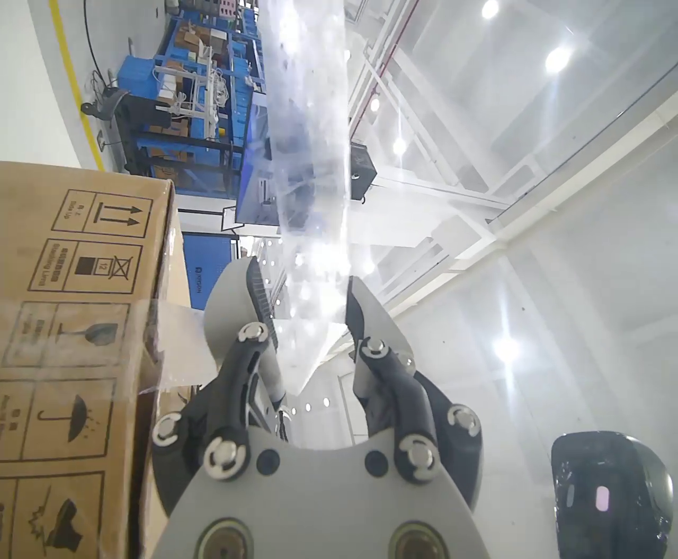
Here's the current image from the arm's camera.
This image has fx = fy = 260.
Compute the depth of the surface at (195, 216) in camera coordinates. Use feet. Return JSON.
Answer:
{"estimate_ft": 11.1}
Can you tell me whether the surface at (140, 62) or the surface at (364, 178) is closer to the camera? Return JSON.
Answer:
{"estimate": "surface at (140, 62)"}
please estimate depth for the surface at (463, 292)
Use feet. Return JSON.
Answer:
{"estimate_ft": 17.6}
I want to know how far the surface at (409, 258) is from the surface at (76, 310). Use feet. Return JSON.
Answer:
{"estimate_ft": 18.7}
